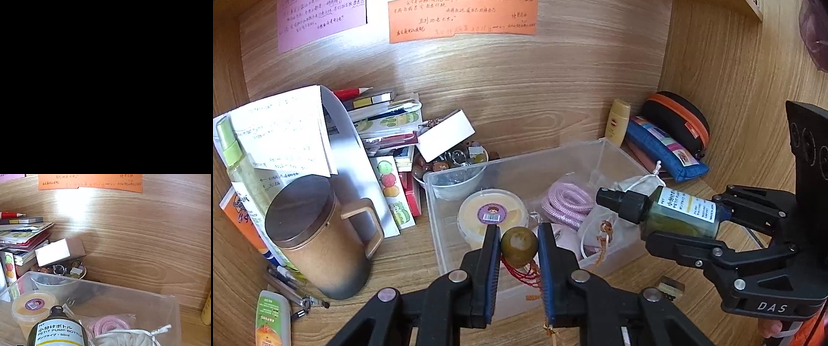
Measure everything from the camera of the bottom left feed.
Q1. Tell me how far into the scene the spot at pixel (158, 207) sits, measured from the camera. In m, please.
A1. 0.324 metres.

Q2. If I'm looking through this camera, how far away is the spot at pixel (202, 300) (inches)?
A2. 14.0 inches.

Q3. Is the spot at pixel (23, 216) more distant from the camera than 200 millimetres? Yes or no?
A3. Yes.

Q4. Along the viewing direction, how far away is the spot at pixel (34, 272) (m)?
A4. 0.308 metres.

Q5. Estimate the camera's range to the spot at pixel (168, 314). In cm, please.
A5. 27.0 centimetres.

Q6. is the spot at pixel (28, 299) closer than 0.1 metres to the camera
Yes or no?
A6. No.

